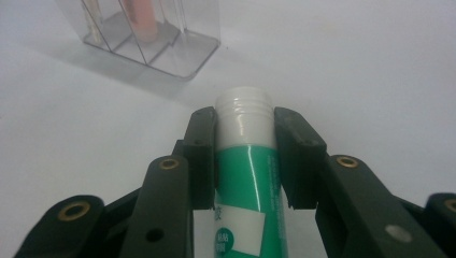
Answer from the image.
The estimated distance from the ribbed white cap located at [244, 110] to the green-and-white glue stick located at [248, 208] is 40 mm.
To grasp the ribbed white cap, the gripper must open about 24 mm.
